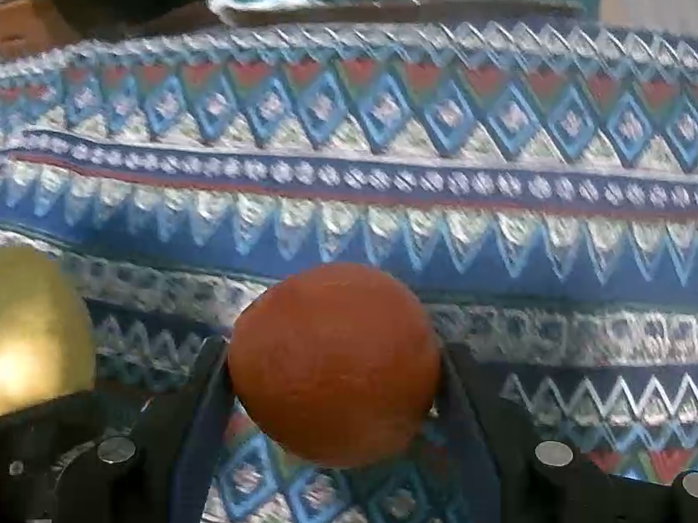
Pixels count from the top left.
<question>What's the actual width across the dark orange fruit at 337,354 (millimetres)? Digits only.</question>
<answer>43</answer>
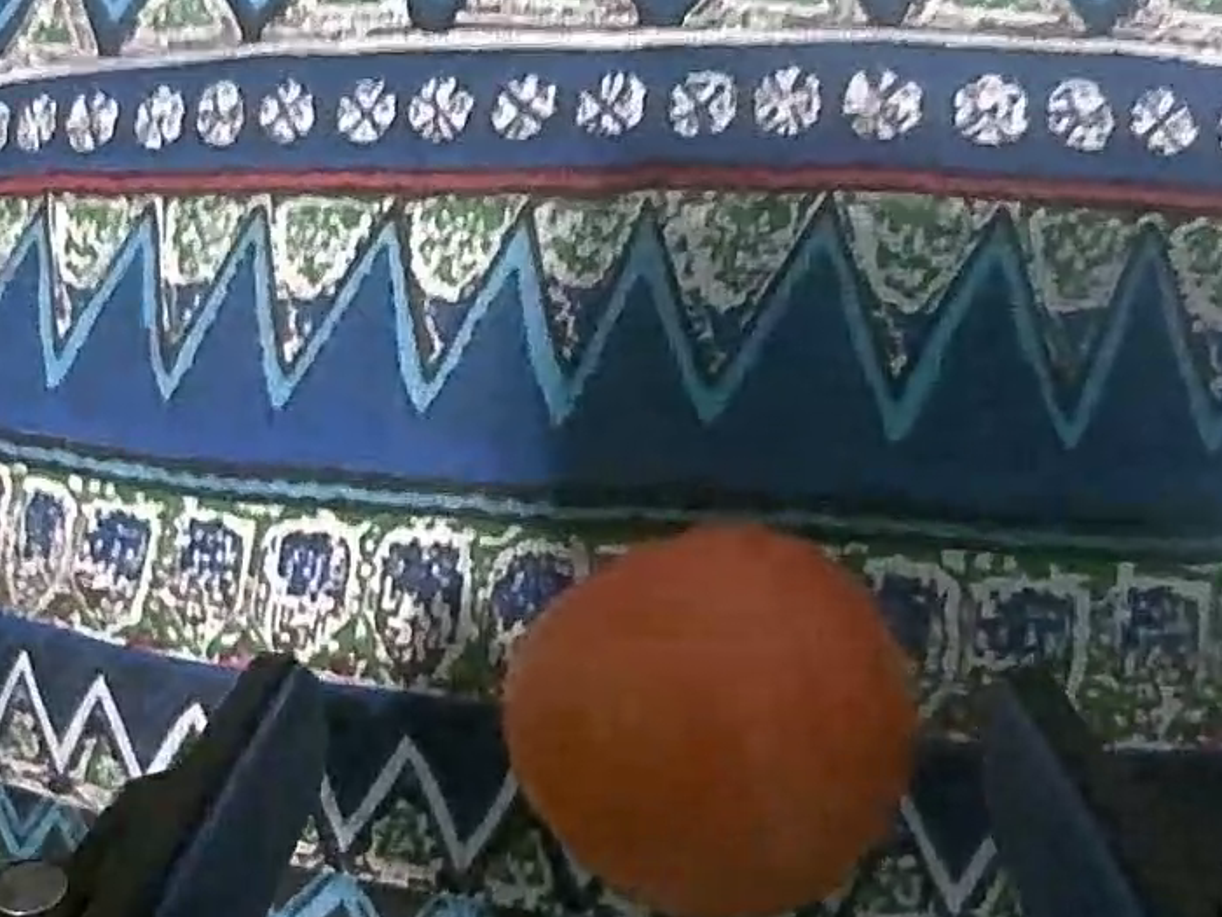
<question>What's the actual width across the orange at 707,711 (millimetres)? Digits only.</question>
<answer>43</answer>
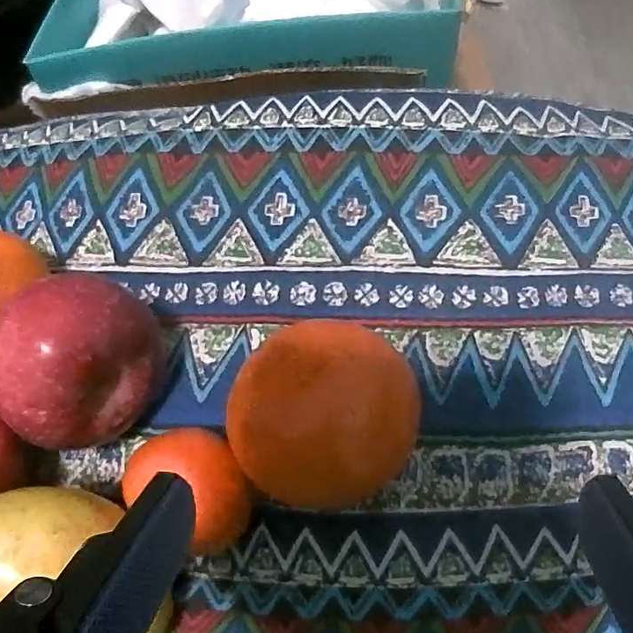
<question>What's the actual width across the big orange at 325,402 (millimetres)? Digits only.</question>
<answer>64</answer>
